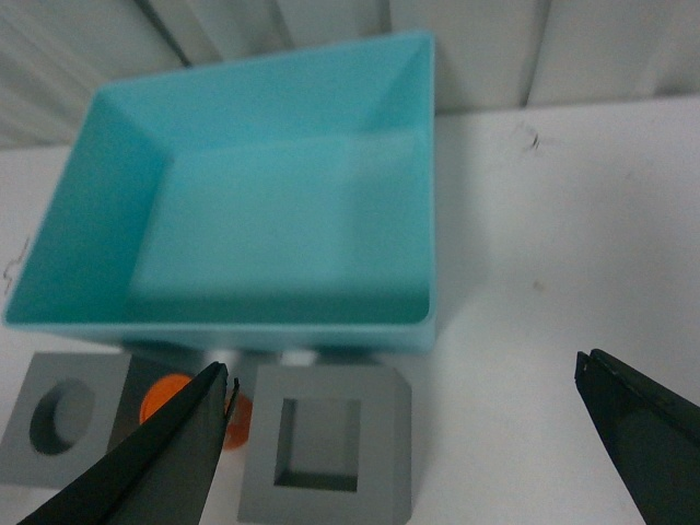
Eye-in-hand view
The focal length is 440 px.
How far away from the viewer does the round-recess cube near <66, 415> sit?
It's roughly 315 mm from the lens.

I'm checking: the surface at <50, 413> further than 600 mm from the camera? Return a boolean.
False

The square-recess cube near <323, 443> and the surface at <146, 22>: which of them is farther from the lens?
I'd go with the surface at <146, 22>.

